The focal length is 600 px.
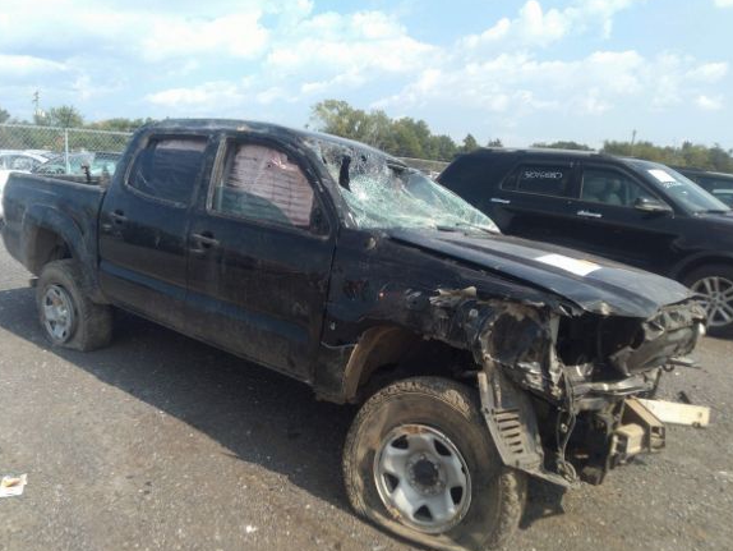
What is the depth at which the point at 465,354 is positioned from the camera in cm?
316

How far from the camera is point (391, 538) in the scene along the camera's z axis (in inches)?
113

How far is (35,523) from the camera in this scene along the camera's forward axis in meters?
2.80

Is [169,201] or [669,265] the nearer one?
[169,201]

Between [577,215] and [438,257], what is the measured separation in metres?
4.93

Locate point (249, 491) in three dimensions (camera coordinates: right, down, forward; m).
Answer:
(-0.63, 1.16, 3.18)

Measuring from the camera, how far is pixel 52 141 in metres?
18.8

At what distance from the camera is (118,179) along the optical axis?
4.46 meters

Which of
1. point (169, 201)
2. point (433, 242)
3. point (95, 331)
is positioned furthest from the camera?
point (95, 331)

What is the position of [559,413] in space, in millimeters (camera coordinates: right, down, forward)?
(845, 603, 2610)

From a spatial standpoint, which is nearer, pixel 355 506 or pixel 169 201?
pixel 355 506

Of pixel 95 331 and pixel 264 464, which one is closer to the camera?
pixel 264 464

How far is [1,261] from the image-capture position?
8.29 m

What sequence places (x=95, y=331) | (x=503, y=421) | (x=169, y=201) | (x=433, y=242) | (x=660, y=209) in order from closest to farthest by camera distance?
(x=503, y=421) < (x=433, y=242) < (x=169, y=201) < (x=95, y=331) < (x=660, y=209)

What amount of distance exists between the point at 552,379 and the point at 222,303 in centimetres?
205

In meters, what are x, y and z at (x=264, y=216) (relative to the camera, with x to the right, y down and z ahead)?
(-0.60, -0.35, 3.53)

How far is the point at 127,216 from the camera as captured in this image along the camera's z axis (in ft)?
14.0

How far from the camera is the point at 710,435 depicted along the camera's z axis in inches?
168

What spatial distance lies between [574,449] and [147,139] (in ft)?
11.8

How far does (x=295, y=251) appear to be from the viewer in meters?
3.30

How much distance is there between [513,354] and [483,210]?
5.52 m

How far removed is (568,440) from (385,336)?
3.34 feet

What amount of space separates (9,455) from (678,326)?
3654 mm
